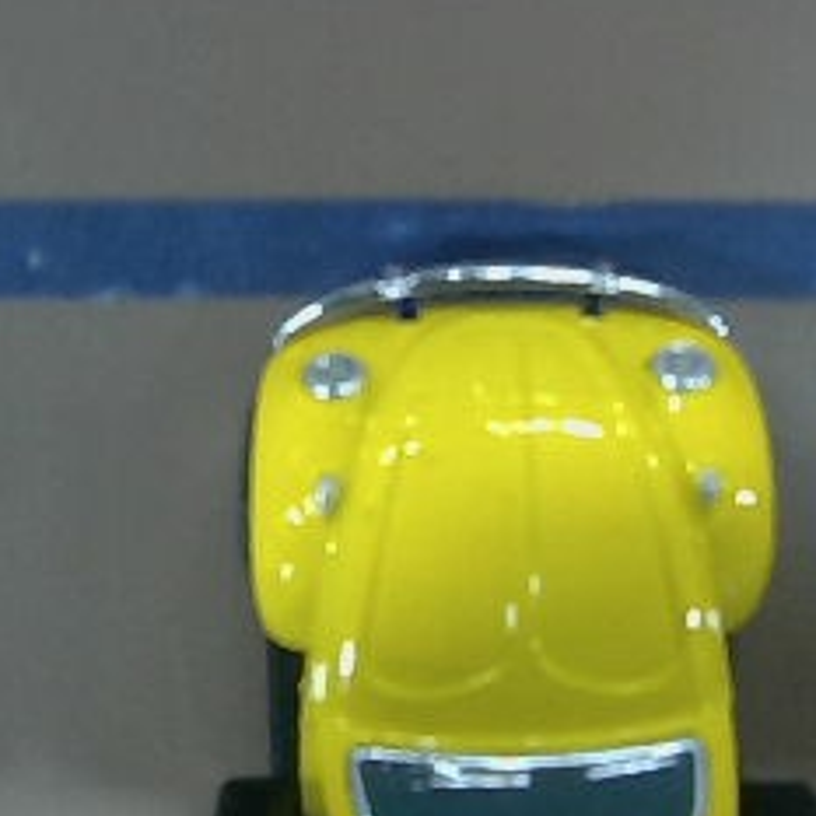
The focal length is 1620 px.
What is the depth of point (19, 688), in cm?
16.5
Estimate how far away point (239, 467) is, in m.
0.163
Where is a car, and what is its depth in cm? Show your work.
Position in the image: (506, 464)
Edge pixels: (299, 696), (730, 696)
Span in pixels = 730 - 299 = 431 px
True span: about 3.6 cm
Depth = focal length * true span / span in pixels = 1620 * 3.6 / 431 = 13.5 cm
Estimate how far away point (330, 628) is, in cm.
13.6
